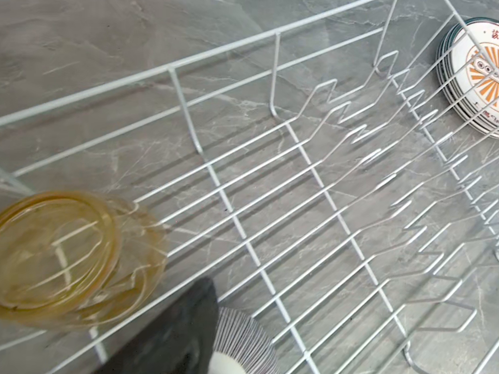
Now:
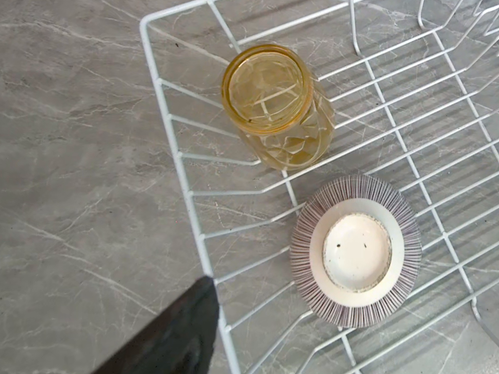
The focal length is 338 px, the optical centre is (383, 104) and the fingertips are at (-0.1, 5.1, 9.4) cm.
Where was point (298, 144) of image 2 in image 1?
[104, 305]
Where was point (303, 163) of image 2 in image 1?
[120, 313]
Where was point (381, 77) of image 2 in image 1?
[228, 181]
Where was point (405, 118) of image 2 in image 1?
[260, 221]
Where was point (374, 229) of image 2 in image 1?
out of view
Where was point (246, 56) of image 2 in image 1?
[12, 214]
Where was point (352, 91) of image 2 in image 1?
[193, 203]
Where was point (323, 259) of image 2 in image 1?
out of view
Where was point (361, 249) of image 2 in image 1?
out of view
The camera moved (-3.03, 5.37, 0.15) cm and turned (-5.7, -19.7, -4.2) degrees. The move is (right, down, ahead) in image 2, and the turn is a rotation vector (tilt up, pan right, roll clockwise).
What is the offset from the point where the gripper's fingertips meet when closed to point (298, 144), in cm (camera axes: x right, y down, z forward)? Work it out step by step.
Same point in image 1: (104, 305)
Lens distortion: small, but non-square pixels can throw off triangulation
Depth: about 26.4 cm
Right of the camera: about -6.6 cm
Down from the camera: about 2.9 cm
From the fingertips = (right, down, depth) - fingertips = (-6.6, 2.9, 26.4) - (-0.1, 5.1, 9.4) = (-6.5, -2.2, 17.0) cm
Would the fingertips close on that exact spot? no
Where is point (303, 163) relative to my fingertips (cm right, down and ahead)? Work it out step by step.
Same point in image 1: (120, 313)
Lens distortion: small, but non-square pixels can throw off triangulation
Depth: about 30.2 cm
Right of the camera: about -7.2 cm
Down from the camera: about 4.9 cm
From the fingertips = (right, down, depth) - fingertips = (-7.2, 4.9, 30.2) - (-0.1, 5.1, 9.4) = (-7.1, -0.2, 20.8) cm
Would the fingertips close on that exact spot? no
